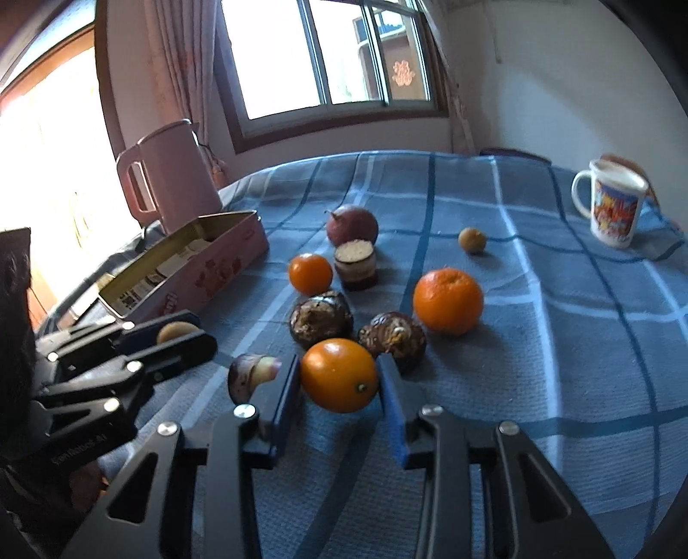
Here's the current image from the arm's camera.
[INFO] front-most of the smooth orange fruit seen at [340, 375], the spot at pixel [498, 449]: spot at pixel [498, 449]
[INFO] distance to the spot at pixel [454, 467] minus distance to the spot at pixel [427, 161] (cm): -32
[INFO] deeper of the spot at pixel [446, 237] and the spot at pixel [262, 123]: spot at pixel [262, 123]
